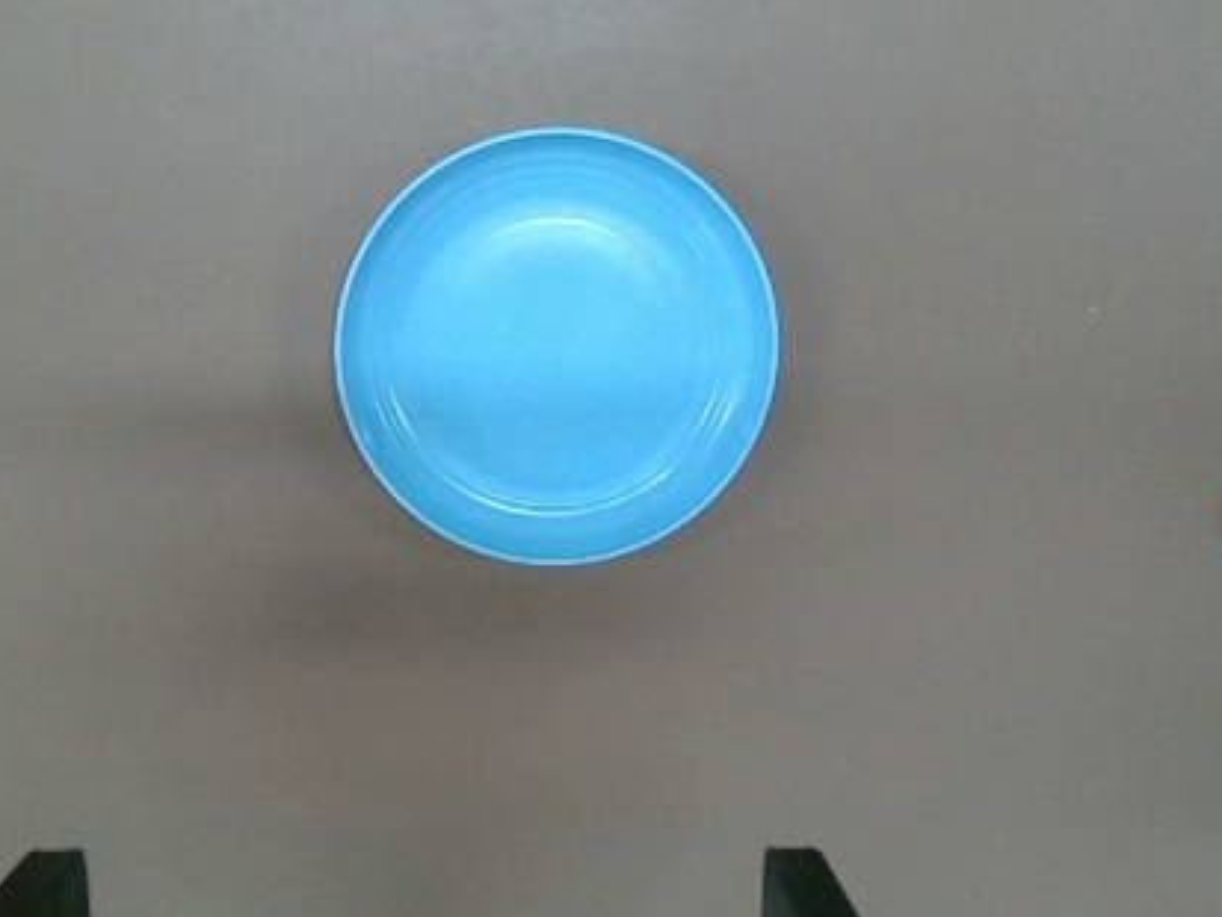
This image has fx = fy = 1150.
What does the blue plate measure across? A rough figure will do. The breadth of the blue plate is about 20 centimeters.
